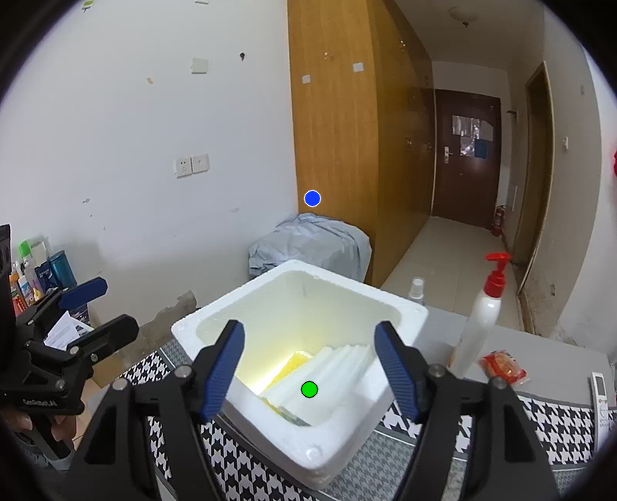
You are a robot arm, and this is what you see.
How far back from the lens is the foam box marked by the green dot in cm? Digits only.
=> 20
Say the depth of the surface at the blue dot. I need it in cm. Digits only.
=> 156
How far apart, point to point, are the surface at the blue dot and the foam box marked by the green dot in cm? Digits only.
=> 147
